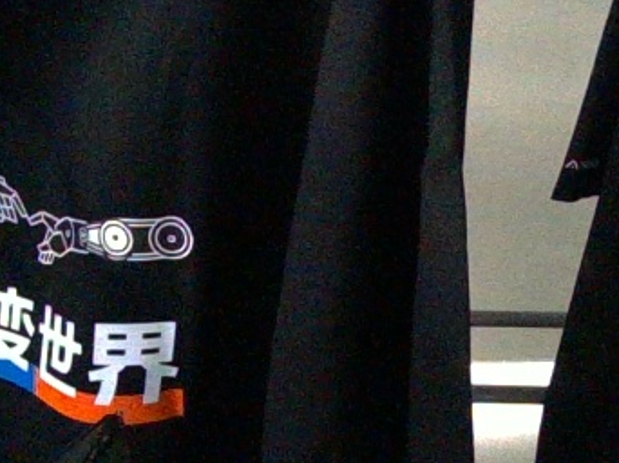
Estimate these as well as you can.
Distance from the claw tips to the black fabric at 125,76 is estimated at 7 inches.
